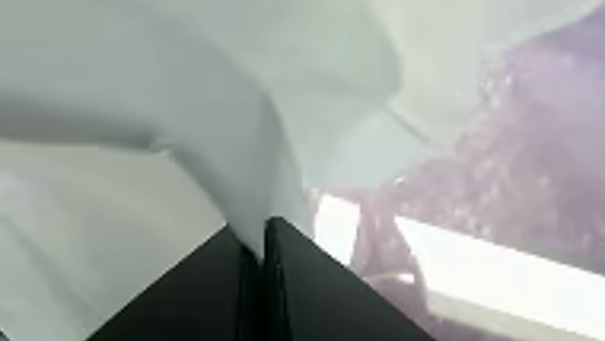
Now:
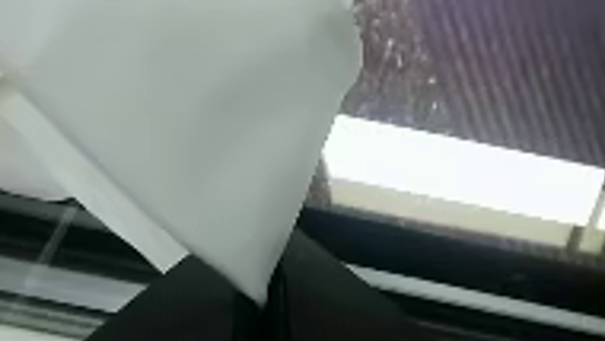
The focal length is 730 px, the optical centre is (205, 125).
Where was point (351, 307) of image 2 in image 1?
on the gripper
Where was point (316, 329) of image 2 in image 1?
on the gripper
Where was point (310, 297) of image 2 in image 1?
on the gripper
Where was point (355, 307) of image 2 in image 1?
on the gripper
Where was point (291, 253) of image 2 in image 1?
on the gripper
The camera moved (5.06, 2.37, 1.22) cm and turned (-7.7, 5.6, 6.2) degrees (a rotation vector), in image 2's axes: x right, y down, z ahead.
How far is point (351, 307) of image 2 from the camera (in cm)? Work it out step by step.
In image 1: it moves with the camera, so can't triangulate
Depth by eye ≈ 11.9 cm
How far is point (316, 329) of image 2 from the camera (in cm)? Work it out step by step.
In image 1: it moves with the camera, so can't triangulate
Depth by eye ≈ 11.9 cm
